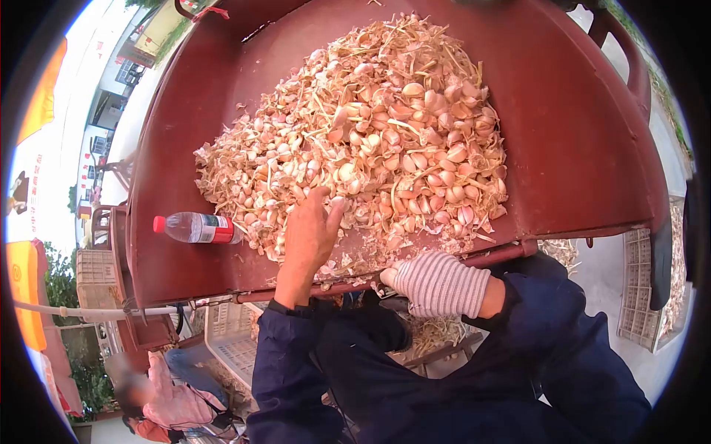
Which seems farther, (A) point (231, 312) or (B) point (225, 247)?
(A) point (231, 312)

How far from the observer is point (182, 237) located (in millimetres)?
391

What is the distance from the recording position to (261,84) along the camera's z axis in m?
0.555

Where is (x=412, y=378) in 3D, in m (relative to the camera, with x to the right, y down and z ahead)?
(0.102, 0.257, 0.329)

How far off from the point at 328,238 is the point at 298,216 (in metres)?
0.050

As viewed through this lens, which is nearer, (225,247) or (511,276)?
(511,276)

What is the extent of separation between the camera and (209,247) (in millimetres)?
426

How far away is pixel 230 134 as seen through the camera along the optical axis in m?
0.471

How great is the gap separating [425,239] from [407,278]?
0.336 ft

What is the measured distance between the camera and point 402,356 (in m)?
0.726

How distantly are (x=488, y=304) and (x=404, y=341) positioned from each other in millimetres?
532

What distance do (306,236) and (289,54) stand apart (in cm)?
62.7

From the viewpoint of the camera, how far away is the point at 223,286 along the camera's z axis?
0.476 m

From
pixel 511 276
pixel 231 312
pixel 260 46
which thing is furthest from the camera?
pixel 231 312

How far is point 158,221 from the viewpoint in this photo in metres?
0.308

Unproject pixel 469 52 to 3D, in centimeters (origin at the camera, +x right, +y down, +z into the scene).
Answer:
(17.5, -27.0, 23.1)

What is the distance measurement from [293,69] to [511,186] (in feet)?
1.921

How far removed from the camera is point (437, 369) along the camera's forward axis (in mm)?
661

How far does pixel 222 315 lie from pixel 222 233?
0.659 metres

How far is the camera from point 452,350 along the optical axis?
63.8 cm

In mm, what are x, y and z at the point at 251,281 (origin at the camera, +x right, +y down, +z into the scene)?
(-242, 119, 491)

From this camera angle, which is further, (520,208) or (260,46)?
(260,46)

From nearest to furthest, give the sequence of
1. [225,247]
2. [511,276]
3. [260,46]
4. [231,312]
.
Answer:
[511,276] → [225,247] → [260,46] → [231,312]
